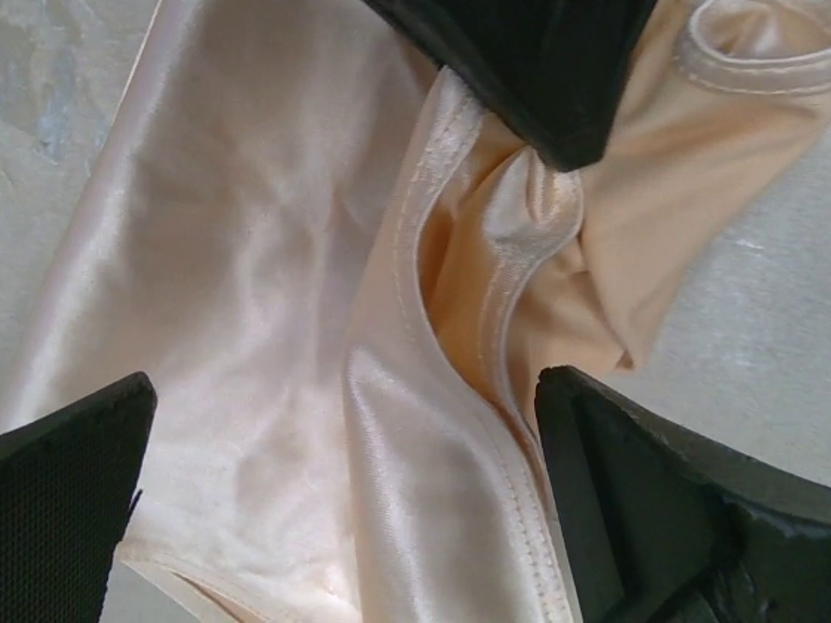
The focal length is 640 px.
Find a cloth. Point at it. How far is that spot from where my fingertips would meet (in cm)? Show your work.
Where the fingertips would meet: at (354, 381), depth: about 14.8 cm
Cloth: at (337, 260), depth: about 17.9 cm
Forward = object depth - fingertip depth = 17.9 - 14.8 = 3.1 cm
Right of the fingertips: about -0.6 cm
Down from the fingertips: about -2.9 cm
Straight-line distance = sqrt(forward^2 + right^2 + down^2) = sqrt(3.1^2 + (-0.6)^2 + (-2.9)^2) = 4.3 cm
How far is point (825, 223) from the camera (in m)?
0.159
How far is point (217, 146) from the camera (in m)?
0.168
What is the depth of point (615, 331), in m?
0.157
